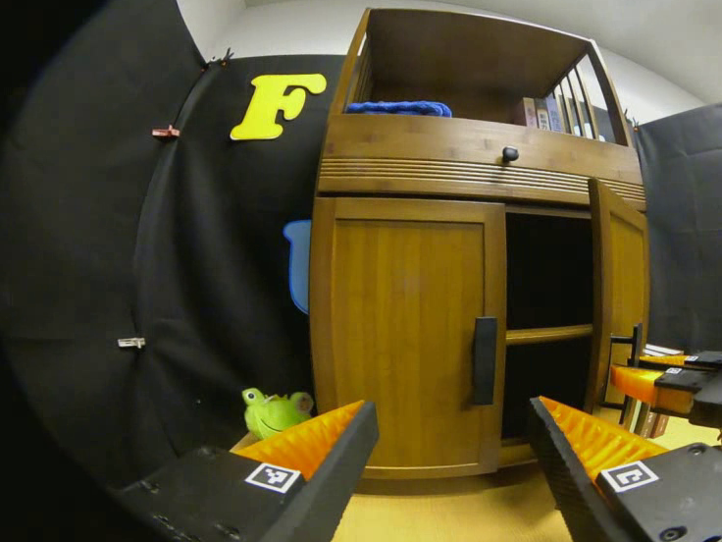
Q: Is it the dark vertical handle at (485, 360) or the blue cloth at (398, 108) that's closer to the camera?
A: the dark vertical handle
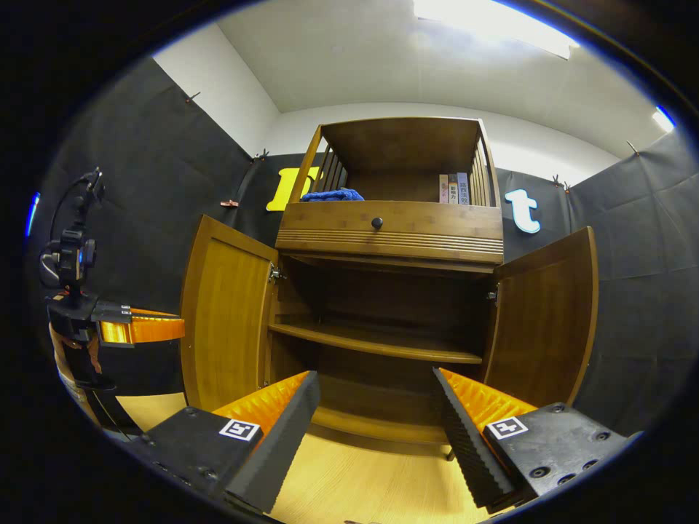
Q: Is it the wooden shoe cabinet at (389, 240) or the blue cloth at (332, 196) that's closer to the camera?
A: the wooden shoe cabinet
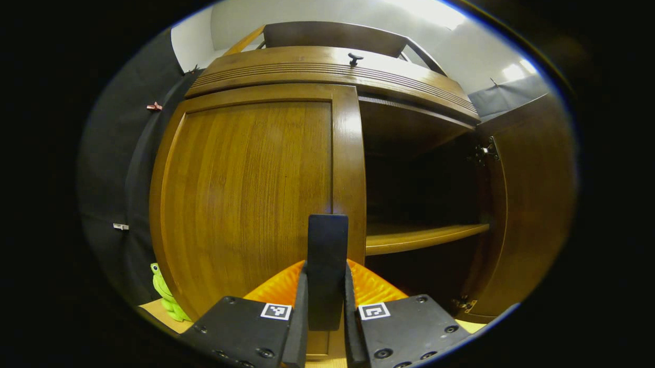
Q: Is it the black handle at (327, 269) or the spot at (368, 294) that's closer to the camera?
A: the spot at (368, 294)
